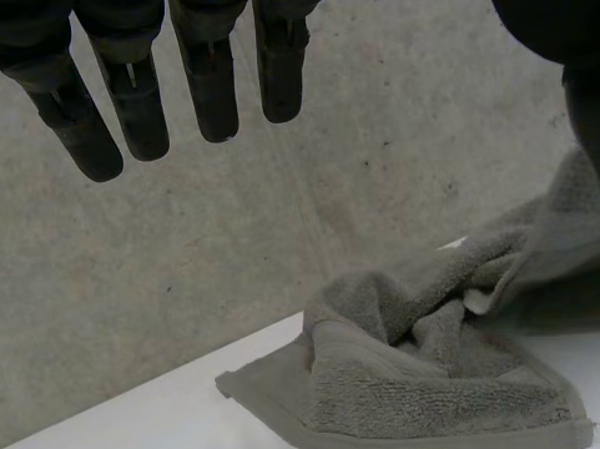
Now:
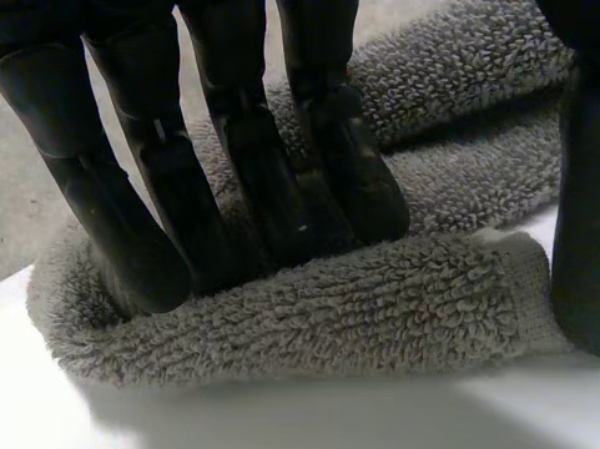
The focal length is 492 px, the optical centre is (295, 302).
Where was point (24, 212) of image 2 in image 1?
[214, 314]
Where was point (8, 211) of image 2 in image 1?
[204, 312]
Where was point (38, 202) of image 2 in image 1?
[225, 308]
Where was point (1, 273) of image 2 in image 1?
[191, 356]
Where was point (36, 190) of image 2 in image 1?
[226, 299]
